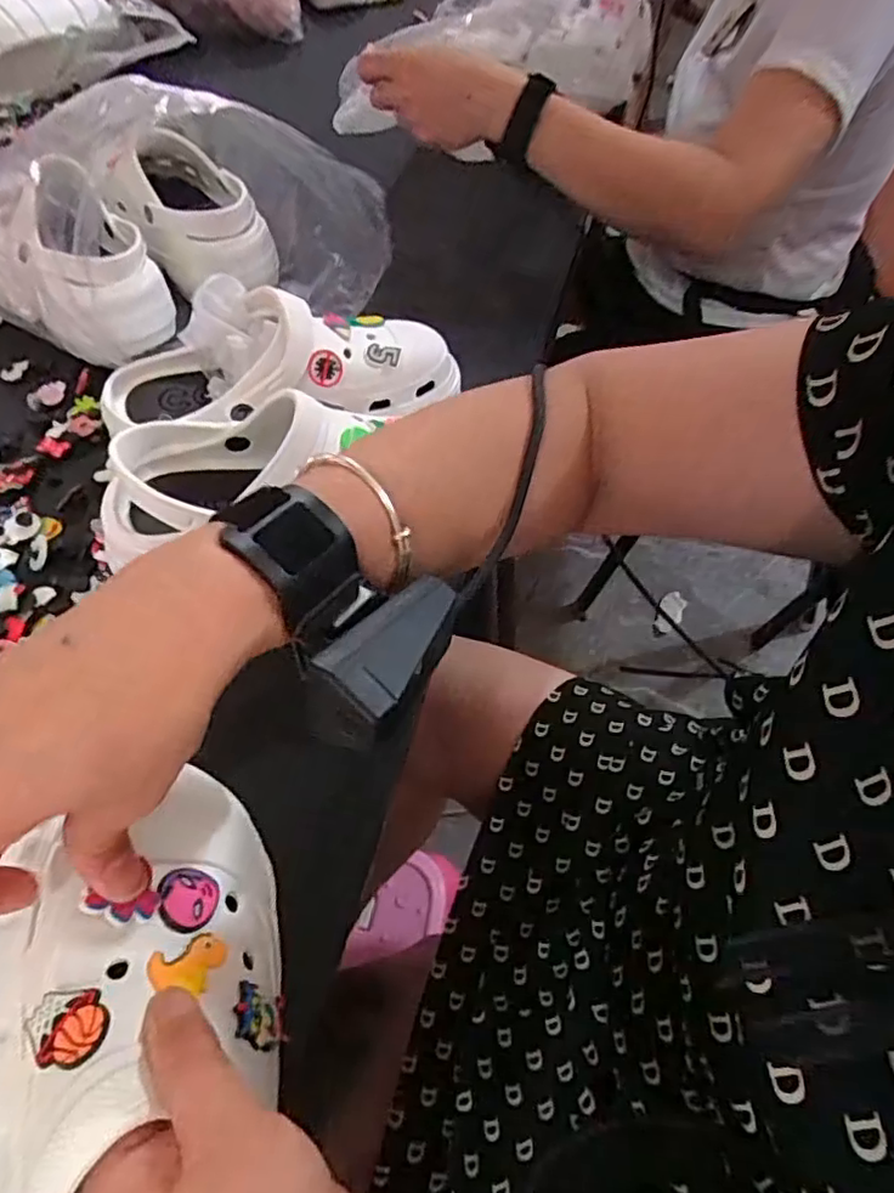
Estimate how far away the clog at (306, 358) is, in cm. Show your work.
Edge pixels: (102, 392), (460, 369)
Actual size ≈ 25.5 cm
Apparent size = sqrt((460 - 102)^2 + (392 - 369)^2) = 359 px
Focal length ≈ 690 px
Distance from the camera = focal length * actual size / apparent size = 690 * 25.5 / 359 = 49.0 cm
